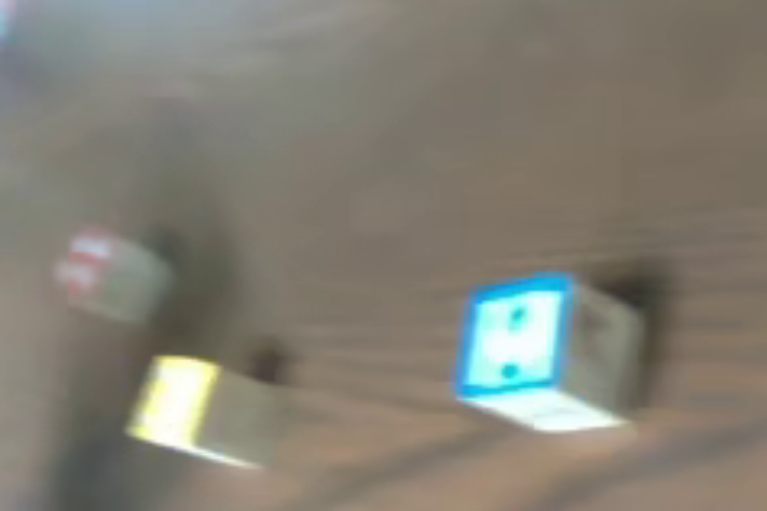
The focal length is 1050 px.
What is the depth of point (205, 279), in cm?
45.0
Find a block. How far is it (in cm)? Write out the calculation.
Position in the image: (551, 334)
Edges: (463, 340), (639, 365)
Apparent size = sqrt((639 - 463)^2 + (365 - 340)^2) = 178 px
Actual size: about 4.5 cm
Depth = focal length * actual size / apparent size = 1050 * 4.5 / 178 = 26.5 cm
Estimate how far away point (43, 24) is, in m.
0.82
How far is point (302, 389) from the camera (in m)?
0.37
